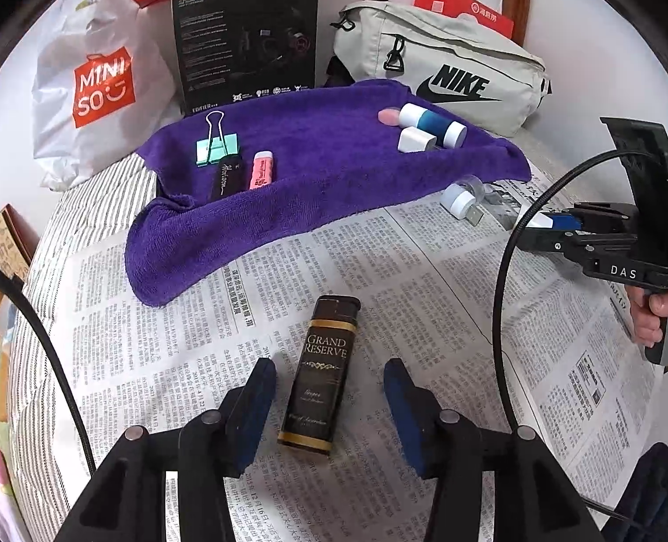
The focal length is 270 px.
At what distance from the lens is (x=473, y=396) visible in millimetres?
110

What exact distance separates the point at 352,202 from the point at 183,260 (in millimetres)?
113

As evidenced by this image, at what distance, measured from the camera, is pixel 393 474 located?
89 mm

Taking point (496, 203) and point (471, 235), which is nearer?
point (471, 235)

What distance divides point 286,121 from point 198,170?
0.128 metres

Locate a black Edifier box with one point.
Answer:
(246, 47)

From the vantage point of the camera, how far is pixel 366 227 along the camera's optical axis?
0.185 meters

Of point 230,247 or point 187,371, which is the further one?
point 230,247

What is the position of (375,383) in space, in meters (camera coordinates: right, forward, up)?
(0.019, 0.115, -0.051)

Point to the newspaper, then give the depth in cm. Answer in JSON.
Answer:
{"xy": [378, 277], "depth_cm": 15.7}

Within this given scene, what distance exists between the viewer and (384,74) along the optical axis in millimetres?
326

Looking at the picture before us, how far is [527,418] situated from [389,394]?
0.087 m

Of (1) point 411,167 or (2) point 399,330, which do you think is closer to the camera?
(2) point 399,330

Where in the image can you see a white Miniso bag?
(96,87)

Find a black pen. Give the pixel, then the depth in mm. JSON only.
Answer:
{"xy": [226, 177], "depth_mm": 192}

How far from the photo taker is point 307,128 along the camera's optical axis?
0.278 meters

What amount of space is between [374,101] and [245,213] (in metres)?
0.295

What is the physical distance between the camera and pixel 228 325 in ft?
0.439

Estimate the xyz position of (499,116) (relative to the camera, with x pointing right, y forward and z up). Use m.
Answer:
(0.276, 0.339, 0.267)

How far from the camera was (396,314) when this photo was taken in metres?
0.142

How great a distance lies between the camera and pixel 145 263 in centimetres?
12.7
